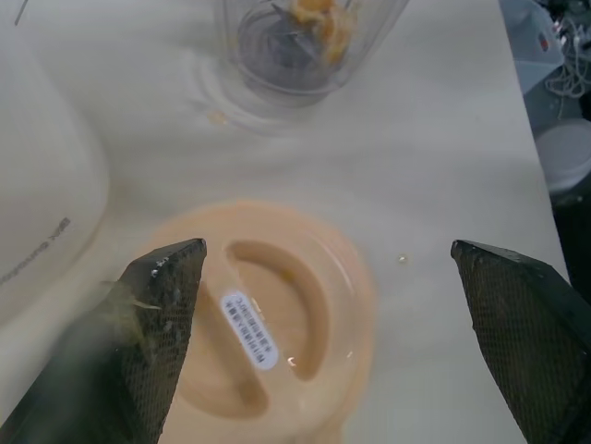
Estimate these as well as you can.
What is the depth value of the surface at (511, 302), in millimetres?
About 73 mm from the camera.
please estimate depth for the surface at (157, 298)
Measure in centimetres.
Close to 6.7 cm.
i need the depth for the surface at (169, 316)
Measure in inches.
Roughly 2.8 in from the viewpoint.
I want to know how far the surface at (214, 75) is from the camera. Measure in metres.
0.236 m or so.
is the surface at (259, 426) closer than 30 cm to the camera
yes
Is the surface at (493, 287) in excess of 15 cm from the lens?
no
